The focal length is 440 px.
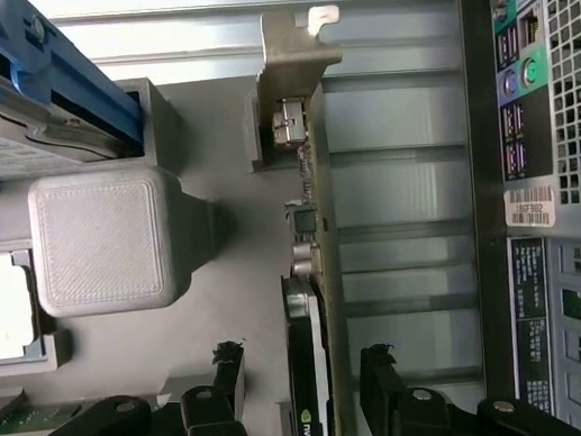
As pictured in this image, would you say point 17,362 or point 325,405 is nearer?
point 325,405

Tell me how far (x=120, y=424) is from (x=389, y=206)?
17.5 cm

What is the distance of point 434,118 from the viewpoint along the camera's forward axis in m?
0.23

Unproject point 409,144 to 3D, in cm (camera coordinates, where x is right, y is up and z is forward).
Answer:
(6.2, 3.8, 23.4)

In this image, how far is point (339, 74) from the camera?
23.3 cm

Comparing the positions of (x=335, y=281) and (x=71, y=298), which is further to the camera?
(x=335, y=281)

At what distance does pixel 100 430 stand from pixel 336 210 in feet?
0.55

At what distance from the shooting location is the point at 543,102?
0.19 metres

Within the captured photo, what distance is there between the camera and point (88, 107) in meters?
0.13

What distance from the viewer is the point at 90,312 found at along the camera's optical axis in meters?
0.09

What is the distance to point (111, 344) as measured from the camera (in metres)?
0.22

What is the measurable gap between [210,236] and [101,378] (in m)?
0.09

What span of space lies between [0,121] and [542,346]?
24.5 cm

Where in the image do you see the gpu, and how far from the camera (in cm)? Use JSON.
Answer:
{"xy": [308, 423], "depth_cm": 15.2}

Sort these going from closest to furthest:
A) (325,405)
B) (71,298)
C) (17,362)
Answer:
1. (71,298)
2. (325,405)
3. (17,362)

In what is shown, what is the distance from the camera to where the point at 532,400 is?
0.22 m

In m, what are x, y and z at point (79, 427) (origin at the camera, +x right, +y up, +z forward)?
(-0.043, -0.043, 0.087)

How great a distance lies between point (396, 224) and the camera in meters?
0.23
